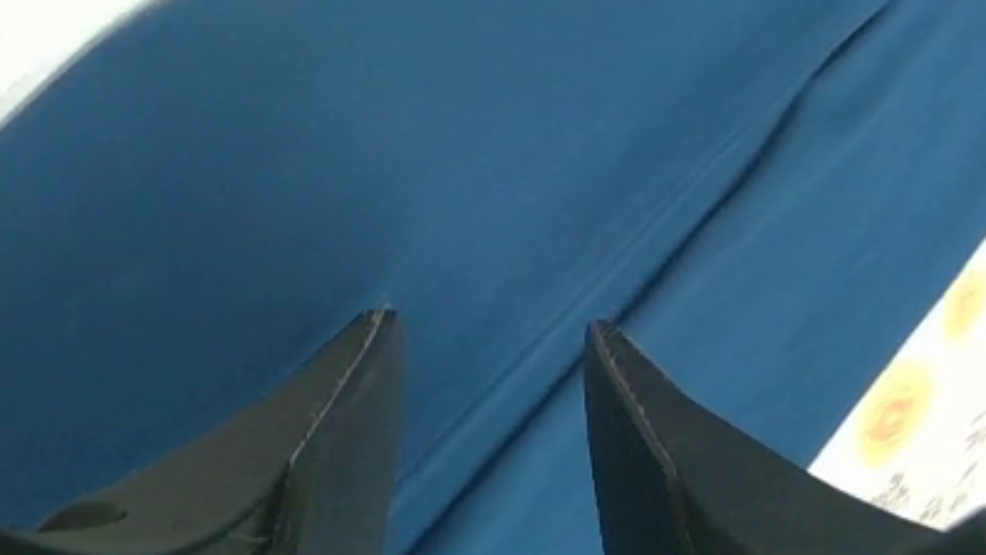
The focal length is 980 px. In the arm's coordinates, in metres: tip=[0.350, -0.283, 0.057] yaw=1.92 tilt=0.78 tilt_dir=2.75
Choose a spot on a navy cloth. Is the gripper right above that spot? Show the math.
Navy cloth: at (692, 23)
Going straight down, the gripper lands at: (374, 262)
Offset right in the image ≈ 0.072 m
Offset up in the image ≈ 0.039 m
Image right, in the arm's axes = (cos(yaw), sin(yaw)) = (cos(1.92), sin(1.92)) = (-0.342, 0.940)
Image up, in the arm's axes = (-sin(yaw), cos(yaw)) = (-0.940, -0.342)
Move = offset right · image right + offset up · image up = 0.072 · (-0.342, 0.940) + 0.039 · (-0.940, -0.342) = (-0.061, 0.054) m
Target = tip + move = (0.350, -0.283) + (-0.061, 0.054) = (0.289, -0.229) m
Length of the move = √((-0.061)² + 0.054²) = 0.081 m
Lined up (within 0.02 m)? 0.081 ≥ 0.02, so no
